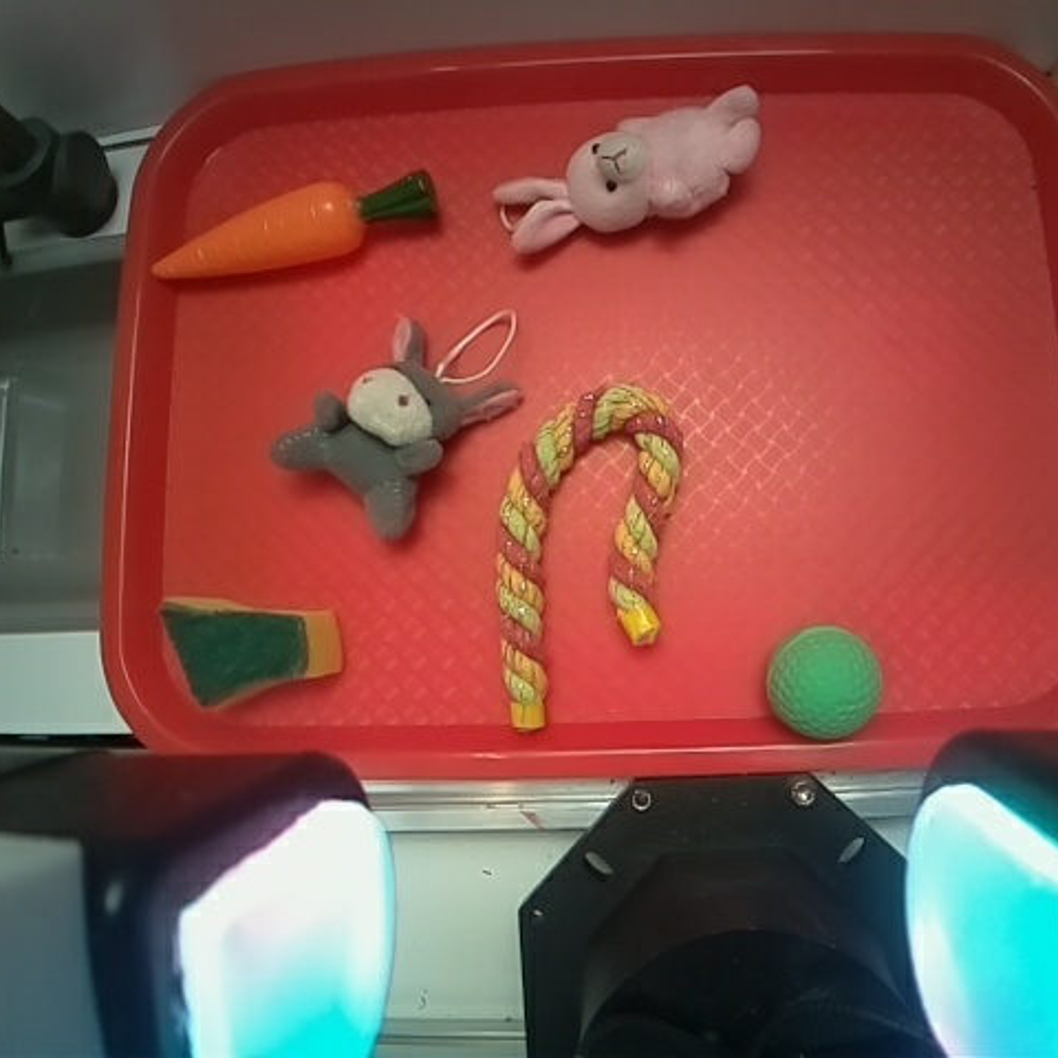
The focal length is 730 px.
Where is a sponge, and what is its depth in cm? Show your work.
Pixel: (247, 651)
Edges: (175, 653), (342, 653)
Size in pixels = 342 - 175 = 167 px
True size ≈ 6.1 cm
Distance from the camera = focal length · true size / size in pixels = 730 · 6.1 / 167 = 26.7 cm
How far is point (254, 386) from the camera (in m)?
0.30
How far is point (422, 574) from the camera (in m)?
0.29
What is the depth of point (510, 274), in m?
0.30
